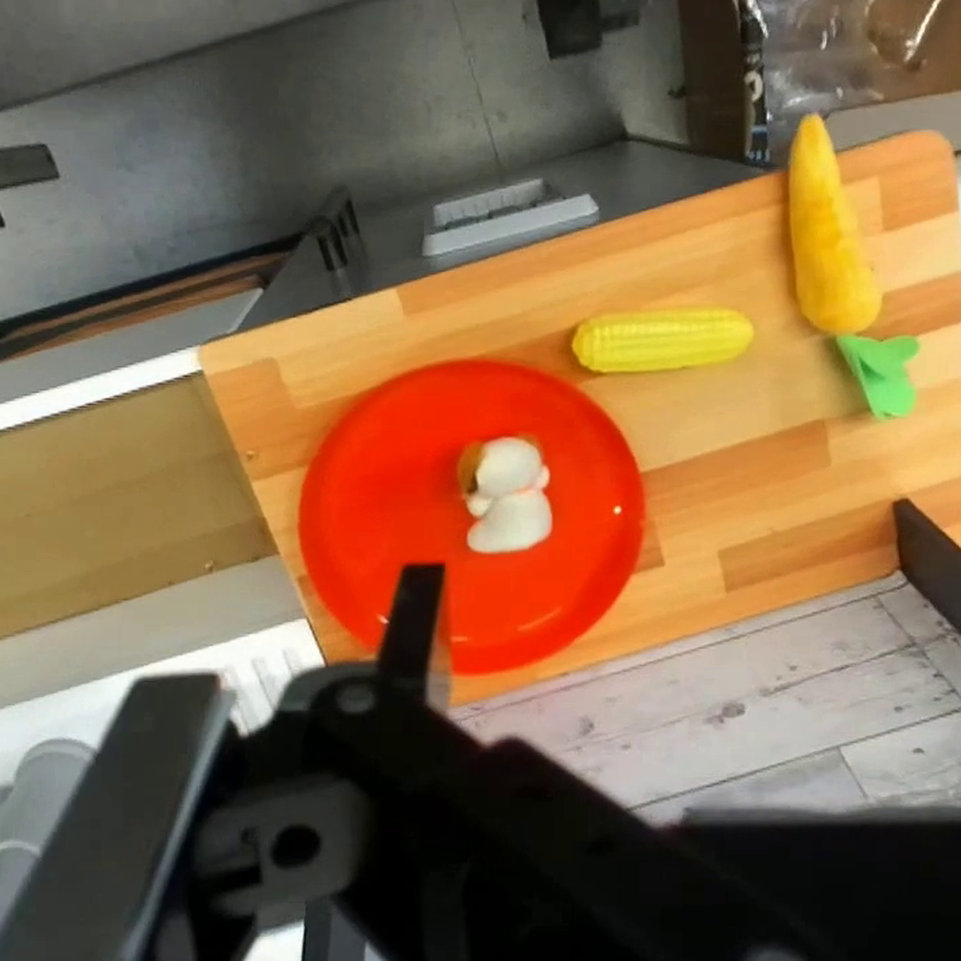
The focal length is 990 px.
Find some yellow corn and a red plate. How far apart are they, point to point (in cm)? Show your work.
Yellow corn: pixel (657, 338), depth ≈ 49.0 cm
Red plate: pixel (388, 520), depth ≈ 53.6 cm
Offset in the image plane ≈ 16.8 cm
Depth offset = 53.6 - 49.0 = 4.6 cm
Straight-line distance = sqrt(offset in the image plane^2 + depth offset^2) = sqrt(16.8^2 + 4.6^2) = 17.4 cm
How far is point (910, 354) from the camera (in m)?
0.516
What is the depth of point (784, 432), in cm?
53.8
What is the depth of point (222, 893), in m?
0.110
